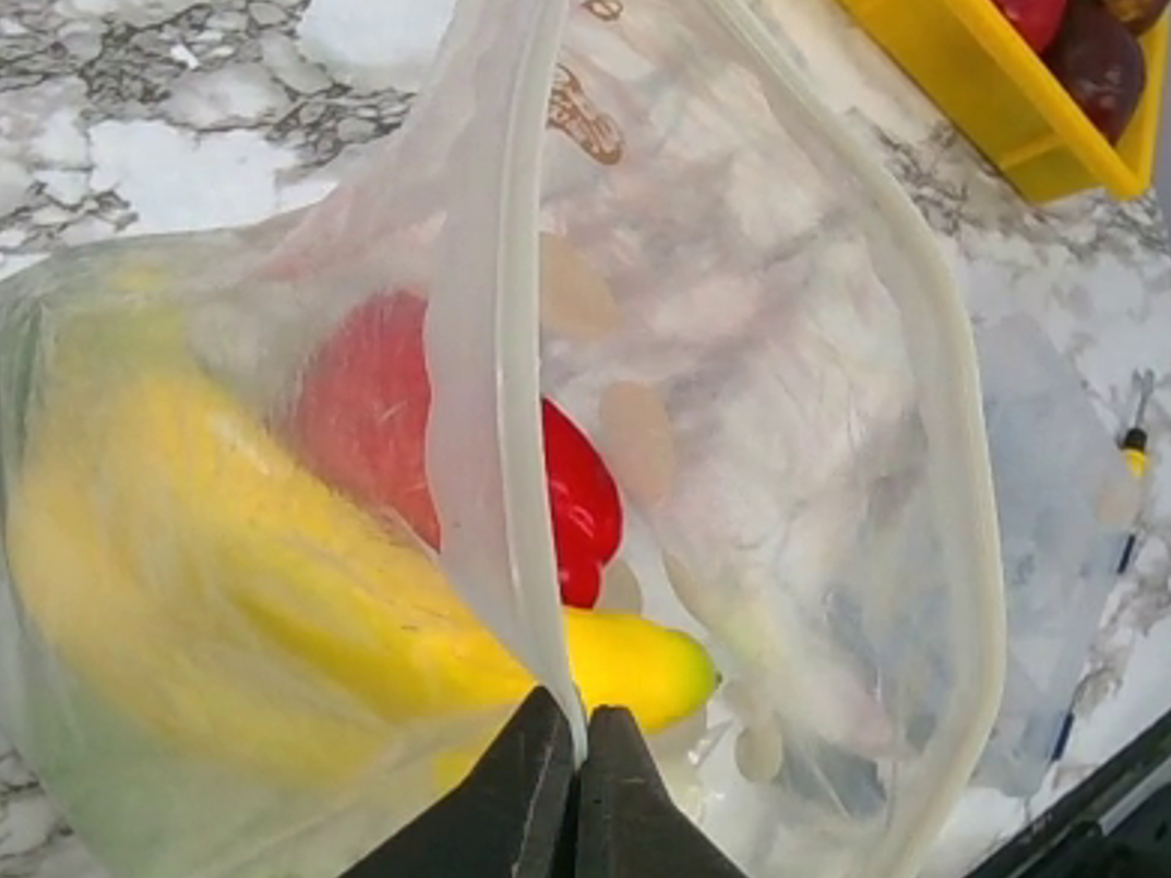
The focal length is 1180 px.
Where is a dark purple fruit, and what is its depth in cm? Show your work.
Pixel: (1091, 61)
Edges: (1061, 26), (1137, 102)
Apparent size = √((1137 - 1061)² + (102 - 26)²) = 107 px
Actual size ≈ 5.8 cm
Depth = focal length × actual size / apparent size = 1180 × 5.8 / 107 = 64.0 cm
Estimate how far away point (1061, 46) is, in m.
0.604
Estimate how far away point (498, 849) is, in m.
0.093
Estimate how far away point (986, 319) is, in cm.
62.9
